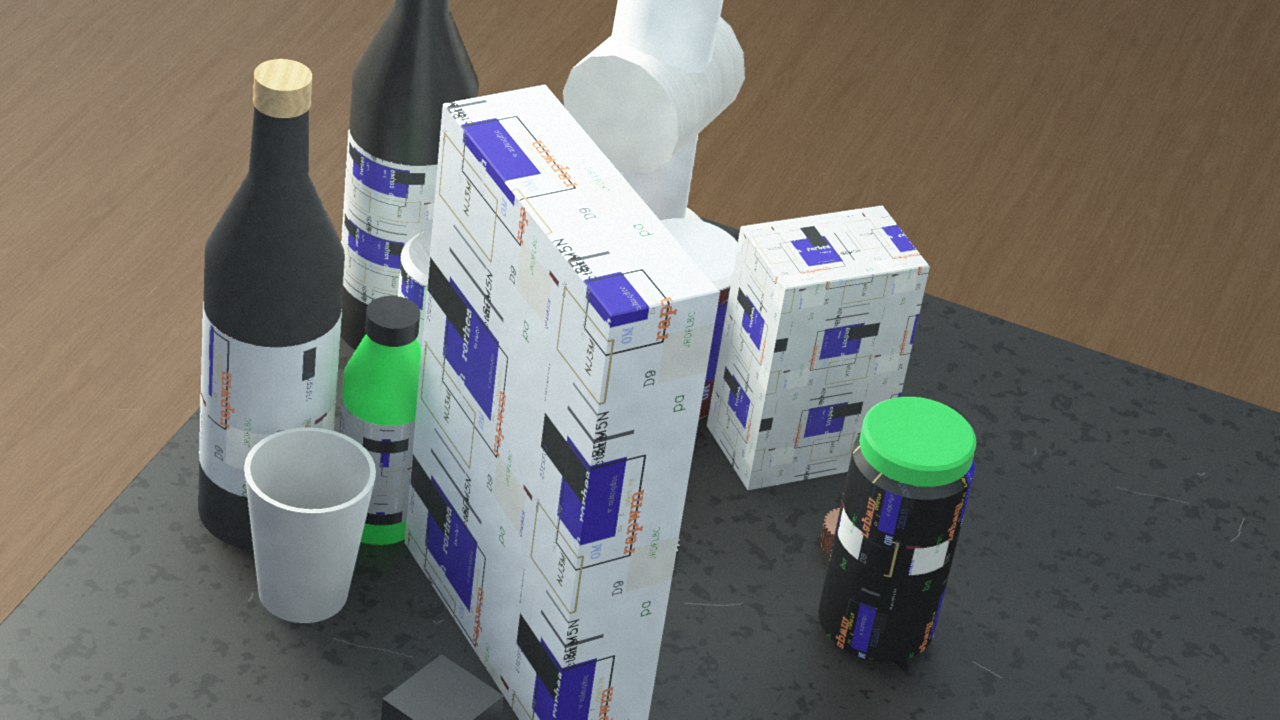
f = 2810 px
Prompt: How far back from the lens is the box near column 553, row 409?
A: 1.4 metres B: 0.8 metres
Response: A

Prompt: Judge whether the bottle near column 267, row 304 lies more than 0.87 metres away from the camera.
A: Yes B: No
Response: A

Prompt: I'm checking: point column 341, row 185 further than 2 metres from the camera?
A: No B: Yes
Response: B

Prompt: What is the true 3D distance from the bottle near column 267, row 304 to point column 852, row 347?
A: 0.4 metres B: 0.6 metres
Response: A

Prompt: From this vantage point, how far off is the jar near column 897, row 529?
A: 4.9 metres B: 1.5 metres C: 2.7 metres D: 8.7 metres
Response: B

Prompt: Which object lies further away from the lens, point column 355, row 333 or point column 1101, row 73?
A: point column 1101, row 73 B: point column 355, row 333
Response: A

